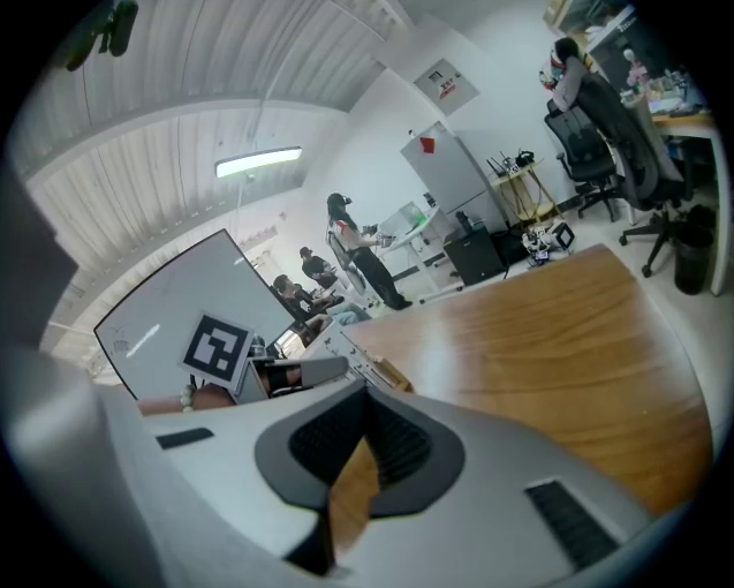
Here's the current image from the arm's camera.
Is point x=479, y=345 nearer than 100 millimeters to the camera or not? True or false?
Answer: false
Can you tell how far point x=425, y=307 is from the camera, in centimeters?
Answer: 42 centimeters
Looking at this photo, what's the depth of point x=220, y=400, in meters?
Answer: 0.12 meters
